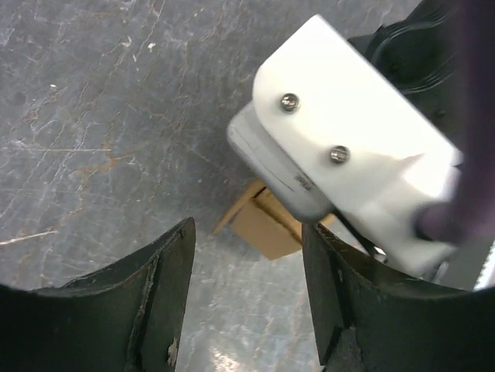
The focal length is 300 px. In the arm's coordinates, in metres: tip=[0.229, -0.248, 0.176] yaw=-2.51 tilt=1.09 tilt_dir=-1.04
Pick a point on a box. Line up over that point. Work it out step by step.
Box: pixel (258, 217)
Spot straight below the gripper: (247, 226)
Offset right in the picture ≈ 0.020 m
Offset up in the picture ≈ 0.012 m
Picture right, in the arm's axes = (cos(yaw), sin(yaw)) = (cos(-2.51), sin(-2.51)) = (-0.807, -0.590)
Picture up, in the arm's axes = (-sin(yaw), cos(yaw)) = (0.590, -0.807)
Move = offset right * picture right + offset up * picture up = 0.020 * (-0.807, -0.590) + 0.012 * (0.590, -0.807) = (-0.009, -0.021) m
Goal = tip + move = (0.229, -0.248) + (-0.009, -0.021) = (0.220, -0.269) m
Length of the move = sqrt((-0.009)^2 + (-0.021)^2) = 0.023 m
Lined up before moving (within 0.02 m)? 0.023 >= 0.02, so no
